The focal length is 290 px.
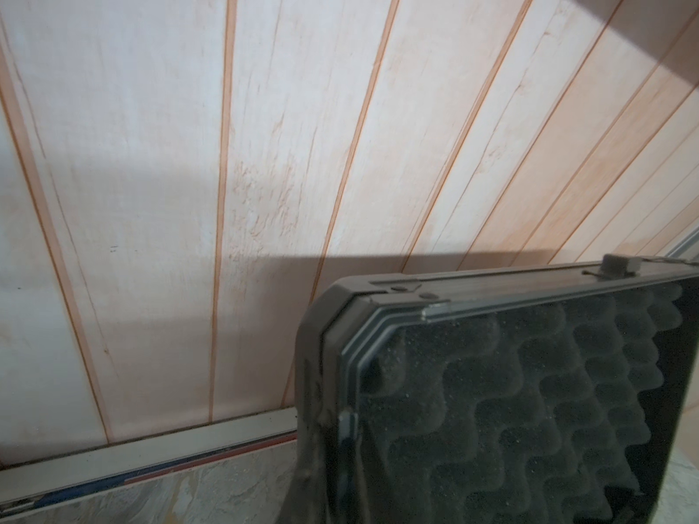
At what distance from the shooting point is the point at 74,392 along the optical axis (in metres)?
0.189

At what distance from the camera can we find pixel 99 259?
0.474 ft

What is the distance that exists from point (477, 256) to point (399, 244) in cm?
9.5

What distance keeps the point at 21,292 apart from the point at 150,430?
15.4cm

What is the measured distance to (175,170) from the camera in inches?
5.32

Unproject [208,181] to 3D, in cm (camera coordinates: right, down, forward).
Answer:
(-7.0, -3.7, 14.4)

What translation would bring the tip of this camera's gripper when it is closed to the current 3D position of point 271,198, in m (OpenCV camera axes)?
(-0.041, -0.085, 0.069)

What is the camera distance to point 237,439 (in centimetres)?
25.6

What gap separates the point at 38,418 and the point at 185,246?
0.166m

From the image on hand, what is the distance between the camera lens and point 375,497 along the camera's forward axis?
62 mm

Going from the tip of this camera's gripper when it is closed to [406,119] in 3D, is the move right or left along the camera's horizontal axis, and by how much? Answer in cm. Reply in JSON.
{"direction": "right", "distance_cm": 3.5}

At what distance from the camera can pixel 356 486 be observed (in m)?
0.071

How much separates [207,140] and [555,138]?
23.8 cm

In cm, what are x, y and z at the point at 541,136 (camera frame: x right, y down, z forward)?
(13.7, -8.4, 21.7)

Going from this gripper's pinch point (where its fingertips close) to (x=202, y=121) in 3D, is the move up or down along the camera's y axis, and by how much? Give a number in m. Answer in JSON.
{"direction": "up", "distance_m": 0.110}

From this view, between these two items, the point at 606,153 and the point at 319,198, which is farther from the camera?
the point at 606,153

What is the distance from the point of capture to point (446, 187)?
0.688ft

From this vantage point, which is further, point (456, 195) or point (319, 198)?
point (456, 195)

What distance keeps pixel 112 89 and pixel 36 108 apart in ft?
0.091

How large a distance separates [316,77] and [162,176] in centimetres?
8.4

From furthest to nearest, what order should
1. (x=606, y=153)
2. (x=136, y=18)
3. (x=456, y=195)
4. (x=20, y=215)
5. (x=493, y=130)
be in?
(x=606, y=153), (x=456, y=195), (x=493, y=130), (x=20, y=215), (x=136, y=18)

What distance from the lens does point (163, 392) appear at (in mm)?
220

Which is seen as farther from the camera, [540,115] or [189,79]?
[540,115]

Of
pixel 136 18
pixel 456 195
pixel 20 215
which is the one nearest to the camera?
pixel 136 18

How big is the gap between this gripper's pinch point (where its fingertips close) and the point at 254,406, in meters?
0.209

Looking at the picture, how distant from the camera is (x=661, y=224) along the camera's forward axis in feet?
1.211

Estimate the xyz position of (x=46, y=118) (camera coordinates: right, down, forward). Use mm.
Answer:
(-116, -52, 110)
